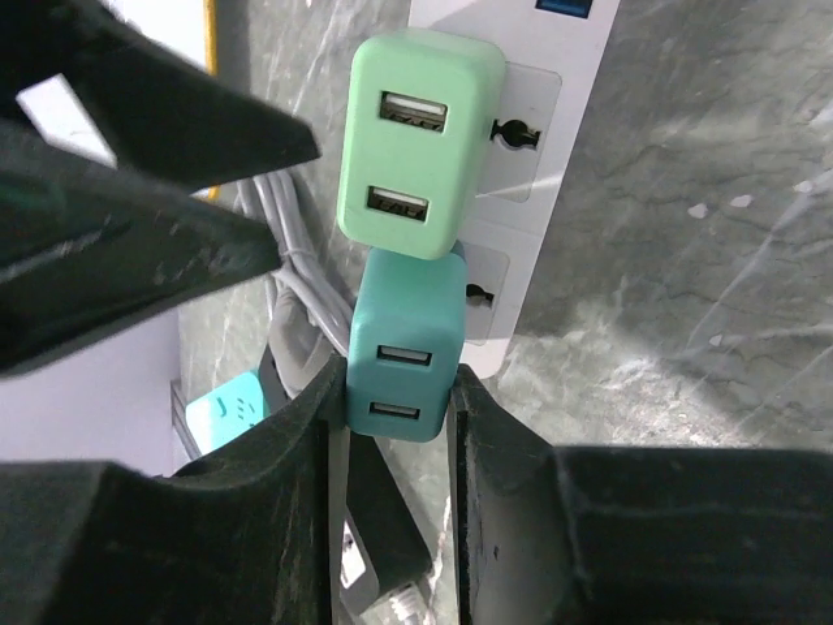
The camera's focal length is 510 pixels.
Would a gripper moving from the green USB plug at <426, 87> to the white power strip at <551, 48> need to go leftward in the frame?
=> no
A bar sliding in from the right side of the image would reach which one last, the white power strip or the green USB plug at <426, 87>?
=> the green USB plug
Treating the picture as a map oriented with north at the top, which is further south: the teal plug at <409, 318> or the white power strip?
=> the teal plug
